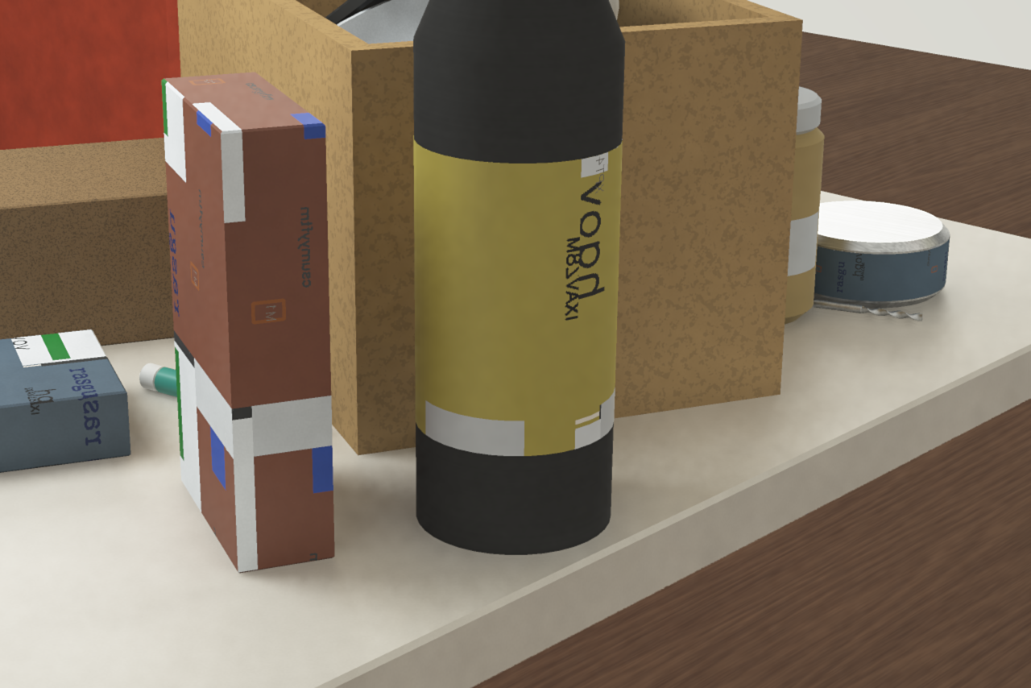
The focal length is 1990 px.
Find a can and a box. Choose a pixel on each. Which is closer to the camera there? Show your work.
Can: at (879, 254), depth ≈ 100.2 cm
Box: at (251, 315), depth ≈ 69.3 cm
Depths: 69.3 < 100.2
Closer: box
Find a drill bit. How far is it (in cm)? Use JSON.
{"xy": [864, 309], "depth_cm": 100.6}
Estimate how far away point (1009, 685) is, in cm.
237.8
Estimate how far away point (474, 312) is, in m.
0.712
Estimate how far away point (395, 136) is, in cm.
78.9
